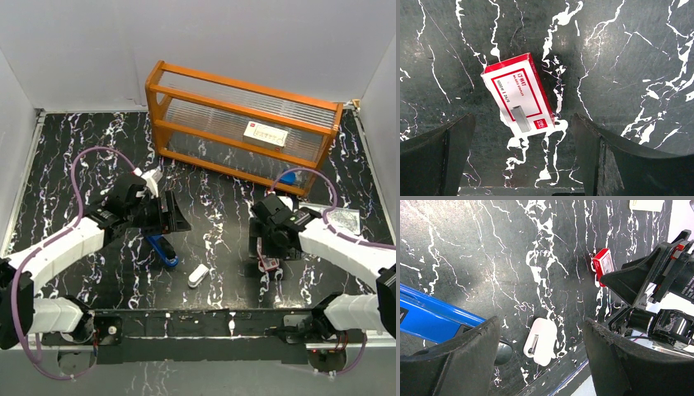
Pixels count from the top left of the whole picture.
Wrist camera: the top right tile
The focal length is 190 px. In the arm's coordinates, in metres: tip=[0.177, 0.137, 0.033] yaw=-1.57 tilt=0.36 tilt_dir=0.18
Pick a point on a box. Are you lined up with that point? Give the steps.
Box: pixel (515, 87)
Spot straight below the gripper: (523, 111)
Gap right in the picture ≈ -0.006 m
Gap up in the picture ≈ 0.023 m
Picture right, in the arm's axes = (cos(yaw), sin(yaw)) = (cos(-1.57), sin(-1.57)) = (0.001, -1.000)
Picture up, in the arm's axes = (-sin(yaw), cos(yaw)) = (1.000, 0.001)
Move = gap right × picture right + gap up × picture up = -0.006 × (0.001, -1.000) + 0.023 × (1.000, 0.001) = (0.023, 0.006) m
New position = tip + move = (0.177, 0.137) + (0.023, 0.006) = (0.200, 0.143) m
Distance to move = √(0.023² + 0.006²) = 0.024 m
Lined up (within 0.02 m)? 0.024 ≥ 0.02, so no
